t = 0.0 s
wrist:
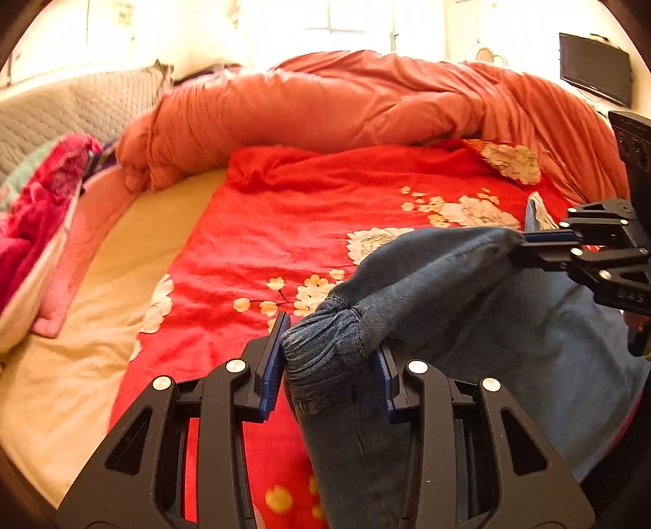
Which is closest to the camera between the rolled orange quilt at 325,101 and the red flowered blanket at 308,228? The red flowered blanket is the nearer one.
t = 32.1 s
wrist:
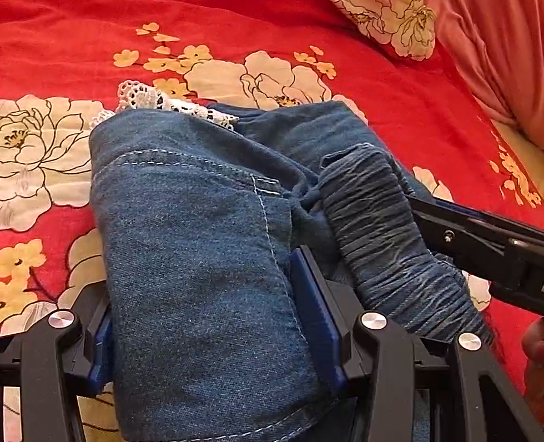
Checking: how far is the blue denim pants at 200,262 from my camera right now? Its depth is about 0.101 m.
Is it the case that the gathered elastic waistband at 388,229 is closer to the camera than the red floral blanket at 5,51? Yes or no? Yes
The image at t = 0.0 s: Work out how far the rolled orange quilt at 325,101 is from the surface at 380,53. My estimate is 0.310 m.
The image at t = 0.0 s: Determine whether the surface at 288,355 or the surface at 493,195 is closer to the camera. The surface at 288,355.
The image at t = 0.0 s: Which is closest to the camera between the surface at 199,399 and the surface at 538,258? The surface at 199,399 is nearer the lens.
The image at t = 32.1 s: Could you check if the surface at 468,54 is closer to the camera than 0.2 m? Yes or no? No
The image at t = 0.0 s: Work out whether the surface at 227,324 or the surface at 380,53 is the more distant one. the surface at 380,53
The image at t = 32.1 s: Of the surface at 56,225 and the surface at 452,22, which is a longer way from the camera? I think the surface at 452,22.
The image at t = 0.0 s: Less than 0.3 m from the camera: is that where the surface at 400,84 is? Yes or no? No
